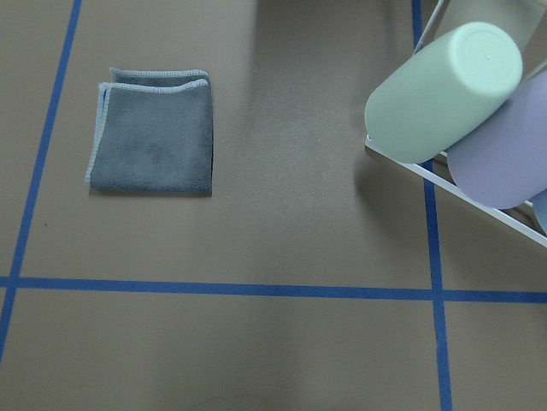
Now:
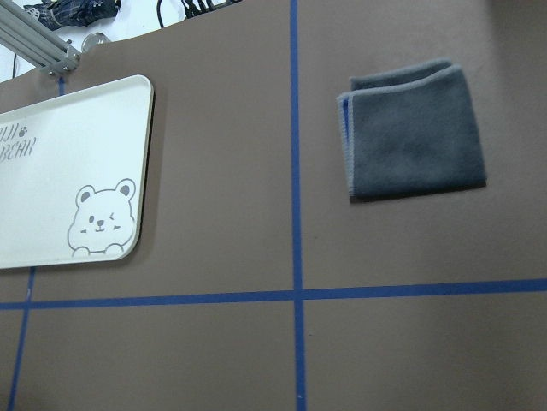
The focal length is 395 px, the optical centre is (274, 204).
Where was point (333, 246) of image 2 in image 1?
[60, 235]
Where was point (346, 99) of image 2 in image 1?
[106, 89]
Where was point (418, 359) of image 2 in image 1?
[113, 352]
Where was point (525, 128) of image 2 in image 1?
[252, 151]
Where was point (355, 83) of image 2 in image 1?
[116, 75]
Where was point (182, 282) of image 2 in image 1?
out of view
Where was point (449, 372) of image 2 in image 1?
[137, 365]
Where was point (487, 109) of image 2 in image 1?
[228, 127]
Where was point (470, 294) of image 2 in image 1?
[172, 294]
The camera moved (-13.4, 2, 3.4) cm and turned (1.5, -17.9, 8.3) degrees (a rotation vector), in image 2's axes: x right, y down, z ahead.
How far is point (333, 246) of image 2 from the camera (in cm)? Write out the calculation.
Same point in image 1: (60, 235)
Lens distortion: small
With the camera's turn undone = (60, 235) rotated by (-1.5, 17.9, -8.3) degrees = (206, 261)
Disparity in x = 206 - 333 = -127 px
Pixels from centre = 206 - 274 = -68 px
Depth = (focal length * move right - pixels from centre * move ahead) / disparity = (395 * (-13.4) - (-68) * 3.4) / (-127) = (-5293 - (-231.2)) / (-127) = -5061.8 / (-127) = 39.9 cm
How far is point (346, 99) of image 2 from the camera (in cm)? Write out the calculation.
Same point in image 1: (106, 89)
Lens distortion: small
With the camera's turn undone = (106, 89) rotated by (-1.5, 17.9, -8.3) degrees = (226, 124)
Disparity in x = 226 - 346 = -120 px
Pixels from centre = 226 - 274 = -48 px
Depth = (focal length * move right - pixels from centre * move ahead) / disparity = (395 * (-13.4) - (-48) * 3.4) / (-120) = (-5293 - (-163.2)) / (-120) = -5129.8 / (-120) = 42.7 cm
